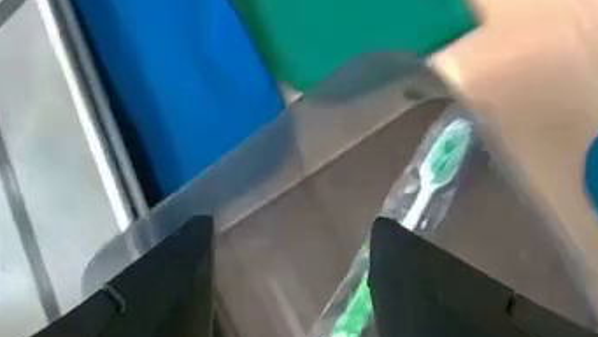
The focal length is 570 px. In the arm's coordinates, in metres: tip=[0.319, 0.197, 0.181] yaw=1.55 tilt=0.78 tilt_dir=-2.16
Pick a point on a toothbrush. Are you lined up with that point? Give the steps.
Toothbrush: pixel (449, 150)
Going straight down, the gripper lands at: (537, 205)
Error right in the picture ~ -0.029 m
Error up in the picture ~ 0.023 m
Picture right, in the arm's axes = (cos(yaw), sin(yaw)) = (cos(1.55), sin(1.55)) = (0.021, 1.000)
Picture up, in the arm's axes = (-sin(yaw), cos(yaw)) = (-1.000, 0.021)
Move = error right * picture right + error up * picture up = -0.029 * (0.021, 1.000) + 0.023 * (-1.000, 0.021) = (-0.024, -0.029) m
Target = tip + move = (0.319, 0.197) + (-0.024, -0.029) = (0.295, 0.168) m
Distance to move = sqrt((-0.024)**2 + (-0.029)**2) = 0.038 m
Lined up (within 0.02 m)? 0.038 >= 0.02, so no
